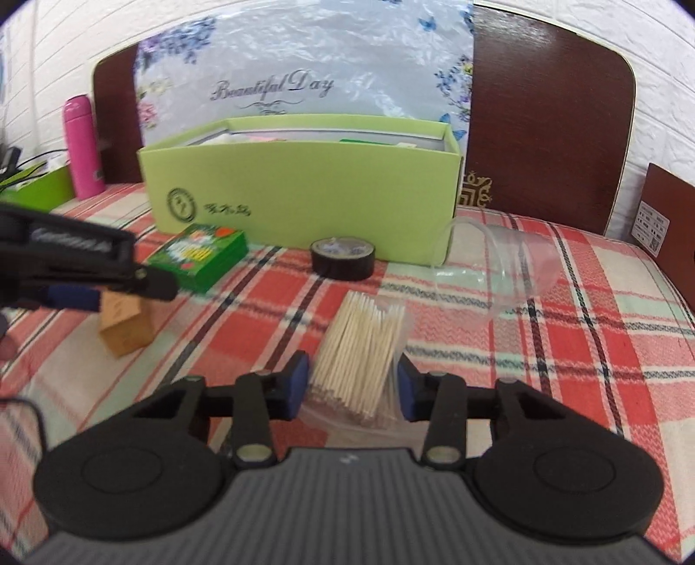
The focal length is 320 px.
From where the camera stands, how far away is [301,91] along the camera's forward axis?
13.07 inches

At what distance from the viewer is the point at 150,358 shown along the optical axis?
16.2 centimetres

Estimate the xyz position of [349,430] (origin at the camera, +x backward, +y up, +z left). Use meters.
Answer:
(-0.123, -0.062, -0.001)

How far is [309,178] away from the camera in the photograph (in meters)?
0.219

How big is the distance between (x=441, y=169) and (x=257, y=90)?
0.928ft

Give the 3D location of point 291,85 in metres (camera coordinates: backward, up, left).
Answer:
(-0.330, 0.232, 0.067)

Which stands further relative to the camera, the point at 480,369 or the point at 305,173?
the point at 305,173

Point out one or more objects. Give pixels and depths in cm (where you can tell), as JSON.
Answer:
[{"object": "clear plastic cup", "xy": [504, 270]}, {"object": "tape roll", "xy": [343, 257], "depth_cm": 21.9}, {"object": "brown box", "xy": [669, 215]}]

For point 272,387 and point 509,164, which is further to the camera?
point 509,164

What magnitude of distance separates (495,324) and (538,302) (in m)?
0.048

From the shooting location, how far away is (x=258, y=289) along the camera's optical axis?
0.218m

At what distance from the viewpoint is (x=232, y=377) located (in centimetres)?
15.7

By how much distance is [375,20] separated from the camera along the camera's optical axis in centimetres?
26.8

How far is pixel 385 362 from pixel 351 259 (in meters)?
0.099

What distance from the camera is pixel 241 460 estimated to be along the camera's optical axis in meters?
0.054

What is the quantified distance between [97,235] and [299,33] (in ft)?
1.123

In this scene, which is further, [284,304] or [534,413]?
[284,304]

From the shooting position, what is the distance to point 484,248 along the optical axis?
0.266m
